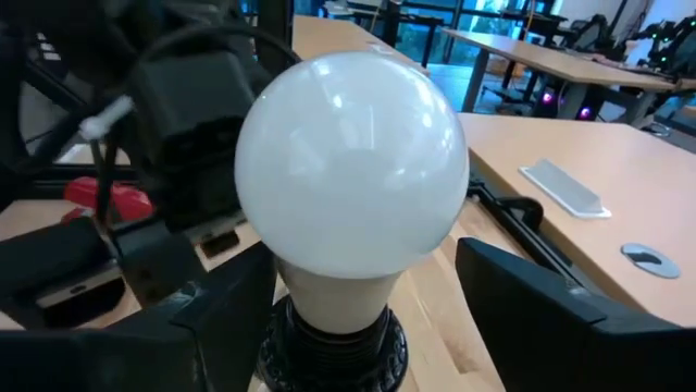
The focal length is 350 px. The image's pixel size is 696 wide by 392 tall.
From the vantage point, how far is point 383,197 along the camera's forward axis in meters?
0.07

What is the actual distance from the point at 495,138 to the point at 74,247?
928mm

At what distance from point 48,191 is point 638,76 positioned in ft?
10.53

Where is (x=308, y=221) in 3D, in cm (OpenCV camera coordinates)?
(-0.8, 0.6, 7.8)

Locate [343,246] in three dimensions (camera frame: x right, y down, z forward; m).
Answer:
(-0.001, 0.012, 0.078)

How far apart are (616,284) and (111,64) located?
0.61 m

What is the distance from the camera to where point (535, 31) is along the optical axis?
347.1cm

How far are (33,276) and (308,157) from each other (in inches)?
5.38

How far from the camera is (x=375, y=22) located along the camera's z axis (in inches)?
137.10

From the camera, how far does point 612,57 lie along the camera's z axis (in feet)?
9.68

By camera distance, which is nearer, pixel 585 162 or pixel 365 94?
pixel 365 94

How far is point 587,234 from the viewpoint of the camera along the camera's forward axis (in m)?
0.58

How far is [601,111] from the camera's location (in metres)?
3.07

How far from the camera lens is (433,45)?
4.16m

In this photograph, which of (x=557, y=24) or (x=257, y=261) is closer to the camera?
(x=257, y=261)

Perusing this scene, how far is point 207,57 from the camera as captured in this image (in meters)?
0.14

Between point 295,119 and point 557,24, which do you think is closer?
point 295,119

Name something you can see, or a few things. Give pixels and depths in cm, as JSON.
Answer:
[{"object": "white lightbulb", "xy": [353, 163], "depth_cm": 7.4}]
